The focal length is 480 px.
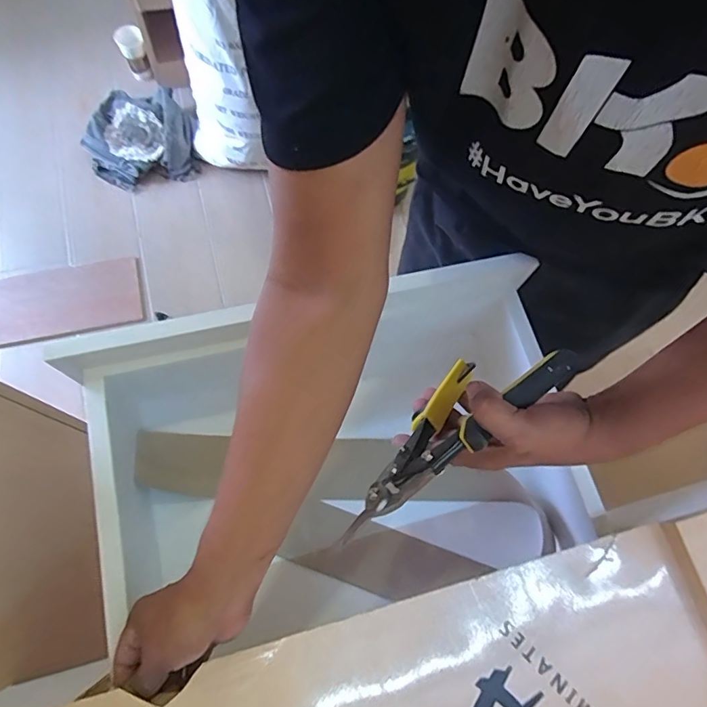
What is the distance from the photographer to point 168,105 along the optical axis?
4.788 feet

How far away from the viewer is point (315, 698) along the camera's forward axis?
0.395 meters

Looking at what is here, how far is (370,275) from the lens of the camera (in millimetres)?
317

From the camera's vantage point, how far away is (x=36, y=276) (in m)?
1.294

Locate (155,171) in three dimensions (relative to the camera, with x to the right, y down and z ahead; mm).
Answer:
(-599, -549, 1455)

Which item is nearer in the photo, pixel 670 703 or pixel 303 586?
pixel 670 703

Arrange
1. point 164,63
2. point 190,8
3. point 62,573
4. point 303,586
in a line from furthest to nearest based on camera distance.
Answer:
point 164,63
point 190,8
point 62,573
point 303,586

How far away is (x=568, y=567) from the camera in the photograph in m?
0.442

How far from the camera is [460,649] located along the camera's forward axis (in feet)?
1.362

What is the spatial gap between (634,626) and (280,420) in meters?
0.374

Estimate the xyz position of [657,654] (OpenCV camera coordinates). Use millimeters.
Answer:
(271, 268, 424)

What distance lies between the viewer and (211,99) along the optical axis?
1.339m

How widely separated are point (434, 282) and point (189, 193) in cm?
116.7

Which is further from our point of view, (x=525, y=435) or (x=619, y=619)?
(x=619, y=619)

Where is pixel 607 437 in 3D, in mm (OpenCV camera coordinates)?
(190, 63, 358)

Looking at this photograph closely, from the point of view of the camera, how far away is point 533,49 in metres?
0.211

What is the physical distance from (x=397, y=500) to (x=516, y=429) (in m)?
0.106

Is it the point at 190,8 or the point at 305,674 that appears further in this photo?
the point at 190,8

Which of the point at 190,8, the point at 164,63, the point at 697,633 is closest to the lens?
the point at 697,633

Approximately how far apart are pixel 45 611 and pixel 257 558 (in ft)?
1.375

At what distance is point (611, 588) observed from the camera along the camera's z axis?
43.9 cm

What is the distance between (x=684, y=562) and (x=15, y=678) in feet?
2.378

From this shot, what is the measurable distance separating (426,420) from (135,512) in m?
0.356
